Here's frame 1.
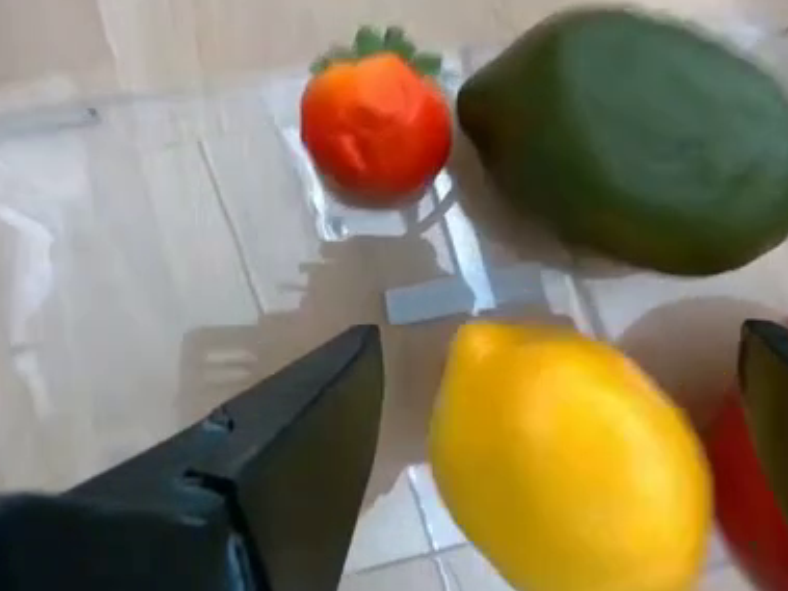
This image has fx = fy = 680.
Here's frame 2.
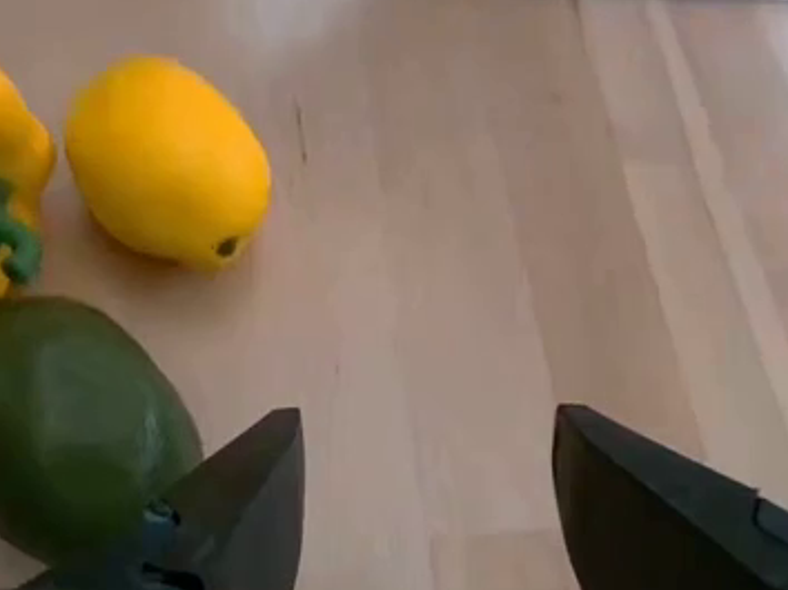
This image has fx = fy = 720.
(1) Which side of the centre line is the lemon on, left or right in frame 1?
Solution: Right.
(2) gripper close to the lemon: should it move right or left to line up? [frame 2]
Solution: Left.
